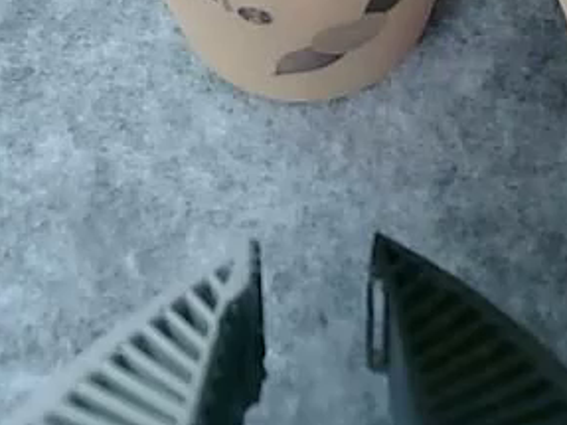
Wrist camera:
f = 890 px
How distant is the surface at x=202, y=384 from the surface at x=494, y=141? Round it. Roughly 8 cm
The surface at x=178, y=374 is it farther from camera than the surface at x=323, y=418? No
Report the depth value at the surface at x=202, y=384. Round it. Roughly 10 cm
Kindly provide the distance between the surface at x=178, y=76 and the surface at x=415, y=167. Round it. Roughly 5 cm
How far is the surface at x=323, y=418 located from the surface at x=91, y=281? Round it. Roughly 4 cm
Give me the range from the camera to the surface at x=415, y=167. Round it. Roughly 16 cm
